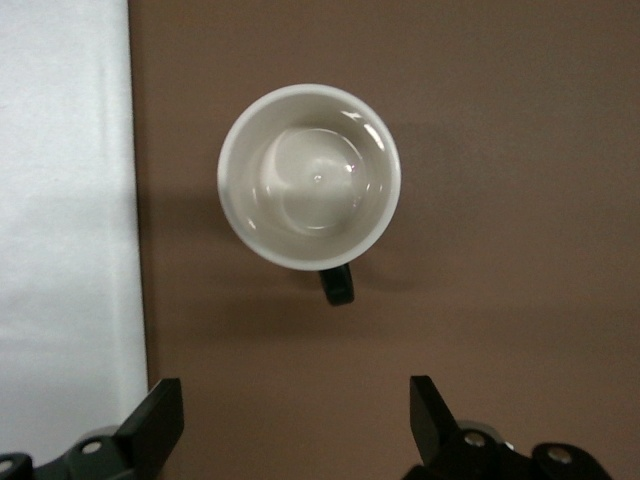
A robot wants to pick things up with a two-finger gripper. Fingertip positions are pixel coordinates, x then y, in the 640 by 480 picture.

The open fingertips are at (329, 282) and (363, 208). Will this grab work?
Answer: No

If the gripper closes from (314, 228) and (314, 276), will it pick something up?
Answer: Yes

